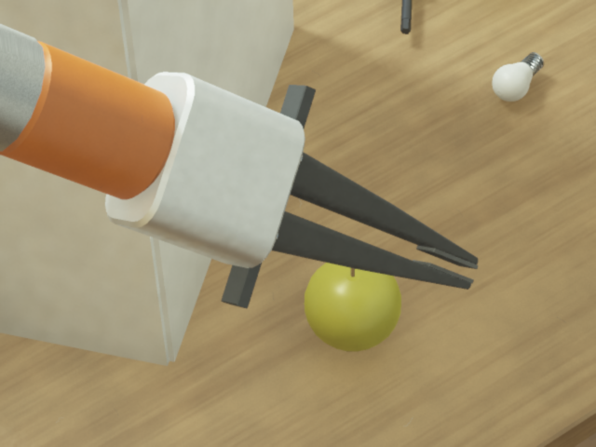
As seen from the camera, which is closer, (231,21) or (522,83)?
(231,21)

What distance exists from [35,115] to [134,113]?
0.138 ft

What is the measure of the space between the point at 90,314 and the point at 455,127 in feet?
1.011

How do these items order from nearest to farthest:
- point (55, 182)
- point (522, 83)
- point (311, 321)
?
point (55, 182), point (311, 321), point (522, 83)

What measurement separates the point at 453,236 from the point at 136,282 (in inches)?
9.41

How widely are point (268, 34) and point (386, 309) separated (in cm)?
24.0

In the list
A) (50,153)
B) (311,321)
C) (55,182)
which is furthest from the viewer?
(311,321)

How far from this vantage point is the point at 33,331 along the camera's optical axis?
118.8cm

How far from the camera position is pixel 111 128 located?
2.341ft

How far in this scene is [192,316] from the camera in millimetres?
1203

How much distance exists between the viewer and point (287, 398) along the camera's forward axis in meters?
1.162

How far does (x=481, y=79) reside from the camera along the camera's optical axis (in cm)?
133.1

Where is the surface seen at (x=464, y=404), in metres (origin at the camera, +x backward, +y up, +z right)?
(-1.155, -0.113, 0.104)

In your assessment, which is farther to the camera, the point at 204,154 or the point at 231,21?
the point at 231,21

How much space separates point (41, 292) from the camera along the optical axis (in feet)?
3.775

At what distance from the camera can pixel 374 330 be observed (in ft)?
3.770

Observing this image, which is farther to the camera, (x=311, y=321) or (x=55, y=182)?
(x=311, y=321)

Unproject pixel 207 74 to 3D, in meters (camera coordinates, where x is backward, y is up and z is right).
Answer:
(-1.128, 0.091, -0.055)

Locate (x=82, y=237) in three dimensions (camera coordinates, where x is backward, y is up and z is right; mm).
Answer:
(-1094, -9, -128)

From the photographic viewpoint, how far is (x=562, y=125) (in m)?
1.301

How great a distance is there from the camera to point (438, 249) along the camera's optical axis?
0.831m

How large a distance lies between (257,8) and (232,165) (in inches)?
19.69

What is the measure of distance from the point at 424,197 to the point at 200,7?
254mm
